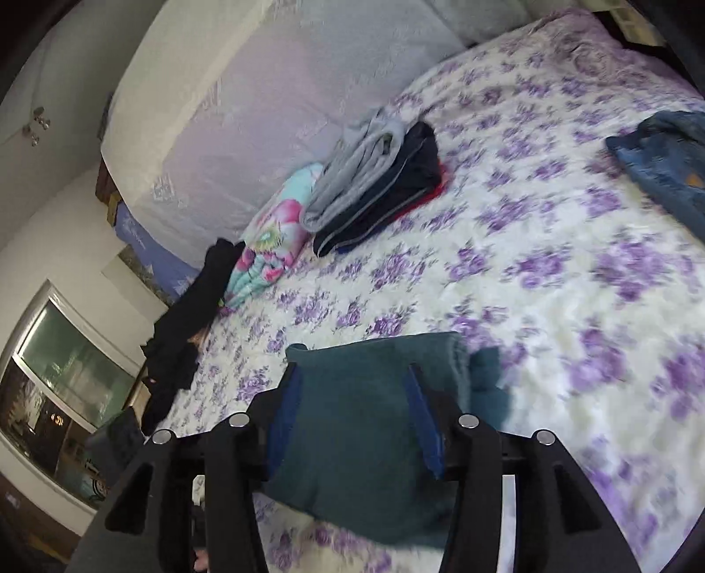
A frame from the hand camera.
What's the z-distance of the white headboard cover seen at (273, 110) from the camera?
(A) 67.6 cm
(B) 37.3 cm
A

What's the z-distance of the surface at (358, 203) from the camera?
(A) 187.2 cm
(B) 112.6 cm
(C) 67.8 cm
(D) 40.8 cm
D

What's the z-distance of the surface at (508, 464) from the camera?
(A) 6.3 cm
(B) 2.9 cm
A

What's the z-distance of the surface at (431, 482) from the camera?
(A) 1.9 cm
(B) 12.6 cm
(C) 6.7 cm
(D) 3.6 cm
B

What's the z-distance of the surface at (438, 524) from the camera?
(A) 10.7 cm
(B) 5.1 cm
A

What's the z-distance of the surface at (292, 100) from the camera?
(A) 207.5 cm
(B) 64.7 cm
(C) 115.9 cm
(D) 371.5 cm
B

